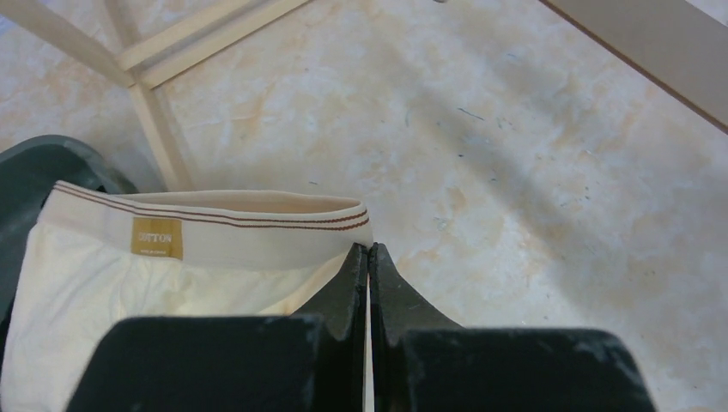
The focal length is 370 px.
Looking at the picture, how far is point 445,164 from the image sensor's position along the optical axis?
32.3 cm

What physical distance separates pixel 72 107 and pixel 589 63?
501mm

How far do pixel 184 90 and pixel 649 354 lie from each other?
0.47 meters

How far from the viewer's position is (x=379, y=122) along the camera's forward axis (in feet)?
1.10

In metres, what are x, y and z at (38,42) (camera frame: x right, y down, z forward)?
(-0.355, -0.175, 0.393)

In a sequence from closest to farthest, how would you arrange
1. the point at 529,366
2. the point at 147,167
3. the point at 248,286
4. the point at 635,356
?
1. the point at 529,366
2. the point at 248,286
3. the point at 635,356
4. the point at 147,167

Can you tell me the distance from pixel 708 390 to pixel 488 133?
256 millimetres

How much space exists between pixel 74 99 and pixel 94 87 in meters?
0.03

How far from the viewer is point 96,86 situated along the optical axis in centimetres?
37.6

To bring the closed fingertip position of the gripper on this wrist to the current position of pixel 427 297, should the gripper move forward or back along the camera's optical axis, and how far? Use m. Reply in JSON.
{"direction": "forward", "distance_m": 0.159}

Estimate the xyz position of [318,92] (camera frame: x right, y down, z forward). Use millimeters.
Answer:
(-48, -106, 347)

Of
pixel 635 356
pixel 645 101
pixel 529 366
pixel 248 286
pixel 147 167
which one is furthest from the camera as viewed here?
pixel 147 167

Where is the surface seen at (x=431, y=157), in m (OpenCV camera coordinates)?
(0.054, -0.042, 0.326)

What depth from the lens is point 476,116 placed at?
326mm

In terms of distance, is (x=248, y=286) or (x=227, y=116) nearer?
(x=248, y=286)

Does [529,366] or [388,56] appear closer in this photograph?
[529,366]

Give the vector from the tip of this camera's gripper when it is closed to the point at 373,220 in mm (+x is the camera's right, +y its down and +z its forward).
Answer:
(3, -7, 174)

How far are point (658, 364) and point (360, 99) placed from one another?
323 mm

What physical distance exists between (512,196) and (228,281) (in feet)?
0.76

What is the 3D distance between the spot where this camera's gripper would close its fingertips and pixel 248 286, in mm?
104

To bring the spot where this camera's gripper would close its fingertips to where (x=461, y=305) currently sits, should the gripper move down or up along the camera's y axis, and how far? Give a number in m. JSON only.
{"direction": "down", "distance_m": 0.062}

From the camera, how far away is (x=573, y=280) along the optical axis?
0.30 metres

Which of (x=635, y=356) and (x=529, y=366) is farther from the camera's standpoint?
(x=635, y=356)

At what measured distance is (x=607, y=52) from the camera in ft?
1.05

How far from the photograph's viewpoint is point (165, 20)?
1.243 ft

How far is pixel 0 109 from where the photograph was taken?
0.39 meters

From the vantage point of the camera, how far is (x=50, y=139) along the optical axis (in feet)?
0.98
